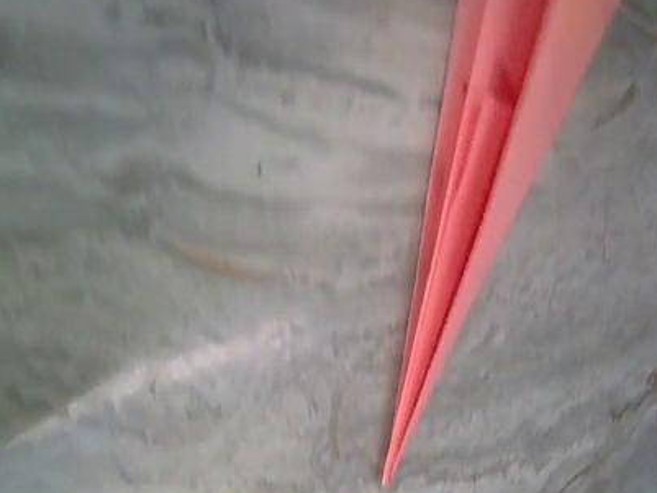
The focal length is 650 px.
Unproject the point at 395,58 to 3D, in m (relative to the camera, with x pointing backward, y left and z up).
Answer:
(-0.139, -0.014, 0.039)

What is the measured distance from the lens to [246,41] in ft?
0.387

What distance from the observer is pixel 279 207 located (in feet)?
0.420

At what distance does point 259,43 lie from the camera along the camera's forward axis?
0.392 ft

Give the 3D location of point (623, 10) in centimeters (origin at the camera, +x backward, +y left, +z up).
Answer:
(-18.6, -8.4, 6.7)

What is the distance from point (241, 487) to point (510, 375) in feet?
0.298

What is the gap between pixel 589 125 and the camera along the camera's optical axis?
18.7cm

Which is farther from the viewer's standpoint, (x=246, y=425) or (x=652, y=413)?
(x=652, y=413)

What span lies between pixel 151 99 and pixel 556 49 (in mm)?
107

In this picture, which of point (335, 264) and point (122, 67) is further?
point (335, 264)

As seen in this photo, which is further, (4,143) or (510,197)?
(510,197)

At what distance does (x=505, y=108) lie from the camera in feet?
0.527

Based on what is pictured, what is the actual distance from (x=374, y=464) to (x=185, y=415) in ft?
0.189

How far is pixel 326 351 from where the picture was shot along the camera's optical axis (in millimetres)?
143

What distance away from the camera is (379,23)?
0.135 meters

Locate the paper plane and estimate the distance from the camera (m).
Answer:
(479, 190), 0.162 m

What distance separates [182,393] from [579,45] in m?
0.135

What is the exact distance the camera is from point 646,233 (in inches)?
8.71
